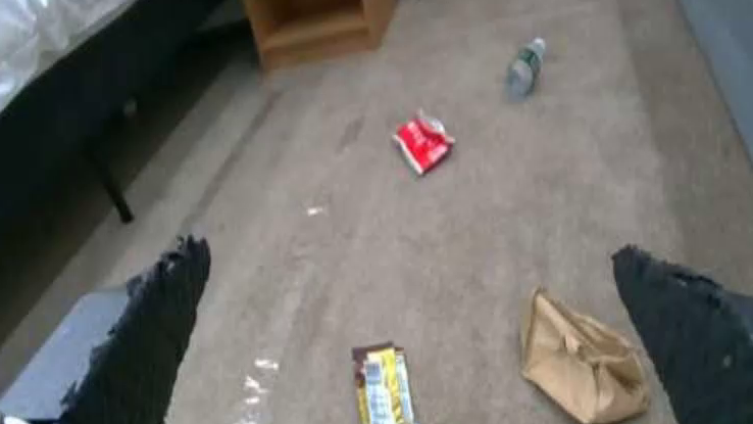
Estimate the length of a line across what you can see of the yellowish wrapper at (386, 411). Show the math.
True size ≈ 7.0 cm
Edge pixels: (360, 421), (411, 402)
Apparent size = sqrt((411 - 360)^2 + (421 - 402)^2) = 54 px
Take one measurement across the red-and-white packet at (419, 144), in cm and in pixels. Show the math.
True size ≈ 10.5 cm
Edge pixels: (404, 156), (444, 126)
Apparent size = sqrt((444 - 404)^2 + (156 - 126)^2) = 50 px
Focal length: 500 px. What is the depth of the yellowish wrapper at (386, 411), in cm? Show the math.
Distance from the camera = focal length * true size / apparent size = 500 * 7.0 / 54 = 64.8 cm
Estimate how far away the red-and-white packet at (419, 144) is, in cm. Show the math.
Distance from the camera = focal length * true size / apparent size = 500 * 10.5 / 50 = 105.0 cm
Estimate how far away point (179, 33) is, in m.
1.430
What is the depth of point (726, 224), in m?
0.726
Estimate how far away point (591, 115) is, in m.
1.002
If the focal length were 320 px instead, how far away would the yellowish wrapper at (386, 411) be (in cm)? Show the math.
Distance from the camera = focal length * true size / apparent size = 320 * 7.0 / 54 = 41.5 cm
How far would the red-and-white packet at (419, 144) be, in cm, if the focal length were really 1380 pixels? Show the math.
Distance from the camera = focal length * true size / apparent size = 1380 * 10.5 / 50 = 289.8 cm
